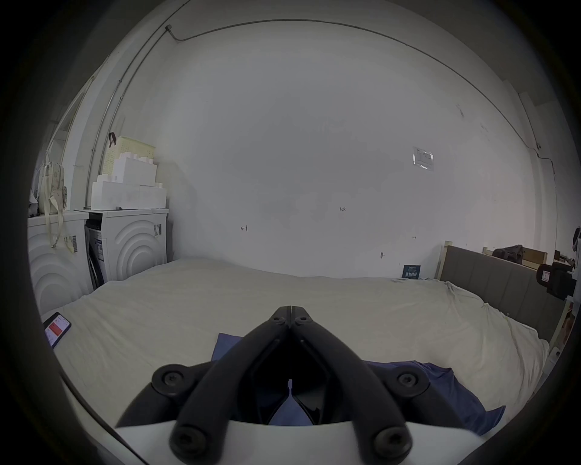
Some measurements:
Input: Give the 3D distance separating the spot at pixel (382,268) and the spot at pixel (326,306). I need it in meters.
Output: 0.673
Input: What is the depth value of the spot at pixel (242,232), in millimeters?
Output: 1153
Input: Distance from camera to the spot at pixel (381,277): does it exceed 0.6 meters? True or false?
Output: True.
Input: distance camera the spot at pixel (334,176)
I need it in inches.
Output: 42.7
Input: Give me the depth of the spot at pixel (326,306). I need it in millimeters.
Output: 709
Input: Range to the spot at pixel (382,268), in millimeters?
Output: 1134
